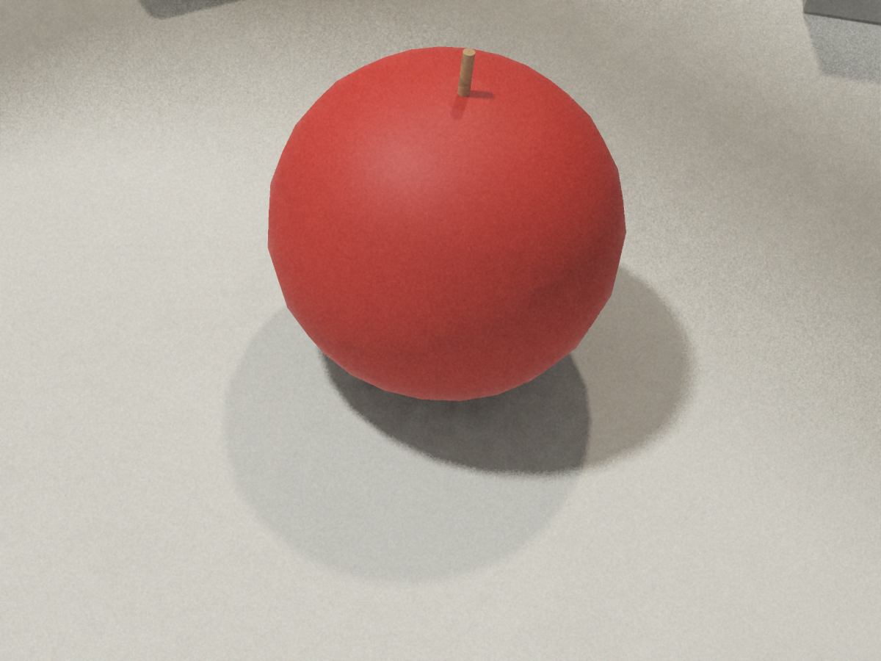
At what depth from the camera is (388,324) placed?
1.085 ft

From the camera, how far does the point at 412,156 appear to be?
326 mm

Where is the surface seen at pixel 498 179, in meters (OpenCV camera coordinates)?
(0.011, -0.030, 0.325)

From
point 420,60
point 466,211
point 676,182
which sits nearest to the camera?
point 466,211

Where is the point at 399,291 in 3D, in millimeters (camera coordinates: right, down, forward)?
(-8, -8, 326)

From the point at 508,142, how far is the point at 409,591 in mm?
93

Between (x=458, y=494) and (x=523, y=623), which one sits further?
(x=458, y=494)

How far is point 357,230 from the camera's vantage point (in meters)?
0.326

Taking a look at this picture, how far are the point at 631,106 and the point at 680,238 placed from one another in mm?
53

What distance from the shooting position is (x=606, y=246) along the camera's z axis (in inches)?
13.43

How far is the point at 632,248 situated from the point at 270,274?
0.091 metres

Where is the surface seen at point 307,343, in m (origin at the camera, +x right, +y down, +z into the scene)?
(-0.031, 0.003, 0.381)

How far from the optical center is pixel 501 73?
0.343 metres

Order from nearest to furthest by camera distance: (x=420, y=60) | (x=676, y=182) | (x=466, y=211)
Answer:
1. (x=466, y=211)
2. (x=420, y=60)
3. (x=676, y=182)

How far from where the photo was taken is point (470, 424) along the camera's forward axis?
1.208 feet

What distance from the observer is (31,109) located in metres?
0.430

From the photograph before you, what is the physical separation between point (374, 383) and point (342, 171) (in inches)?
1.92

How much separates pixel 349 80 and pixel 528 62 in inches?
5.05

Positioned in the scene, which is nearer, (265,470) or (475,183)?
(475,183)

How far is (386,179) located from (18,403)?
0.327 feet

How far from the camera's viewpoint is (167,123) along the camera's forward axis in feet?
1.415

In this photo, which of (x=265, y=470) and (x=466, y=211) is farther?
(x=265, y=470)

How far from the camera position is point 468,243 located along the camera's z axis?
0.323m
